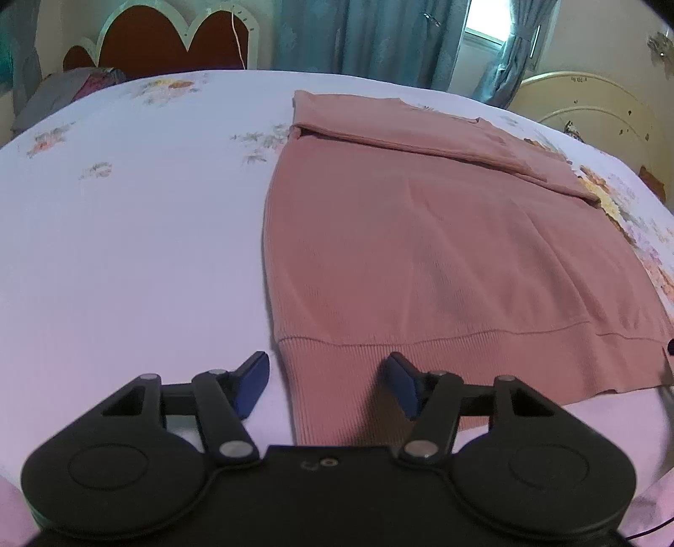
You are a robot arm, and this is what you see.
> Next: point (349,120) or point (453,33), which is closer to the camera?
Point (349,120)
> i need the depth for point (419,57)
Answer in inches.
44.0 in
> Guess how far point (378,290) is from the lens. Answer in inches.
7.5 in
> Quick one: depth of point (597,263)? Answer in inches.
9.9 in
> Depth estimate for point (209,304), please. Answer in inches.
6.8 in
